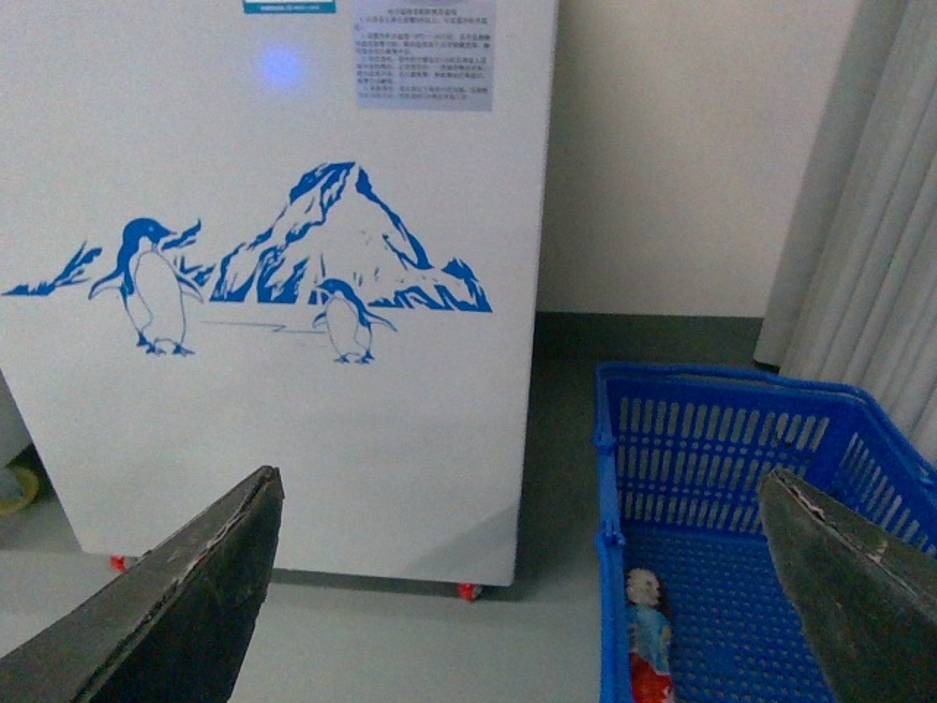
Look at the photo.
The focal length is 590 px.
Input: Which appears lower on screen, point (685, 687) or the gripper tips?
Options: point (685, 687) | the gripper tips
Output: point (685, 687)
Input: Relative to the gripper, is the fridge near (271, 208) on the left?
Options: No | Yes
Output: Yes
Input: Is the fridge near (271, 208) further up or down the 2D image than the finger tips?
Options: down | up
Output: up
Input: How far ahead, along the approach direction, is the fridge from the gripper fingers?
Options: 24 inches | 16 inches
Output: 16 inches
